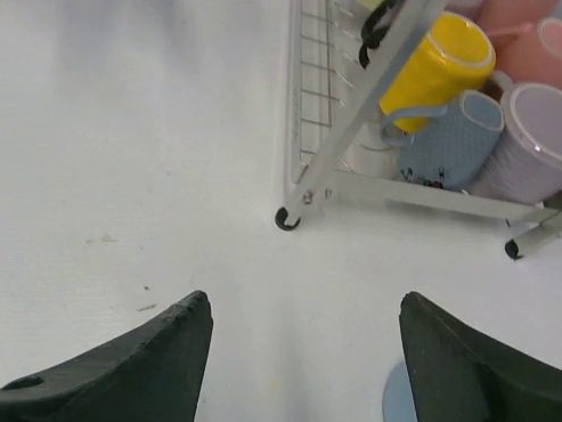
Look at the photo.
Operator: Moving the mug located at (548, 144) only sideways to close the gap with the light blue cup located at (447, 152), does it go right or left?
Robot: left
Operator: Turned a quarter turn counterclockwise, would the mug sit above the light blue cup in the picture?
Robot: yes
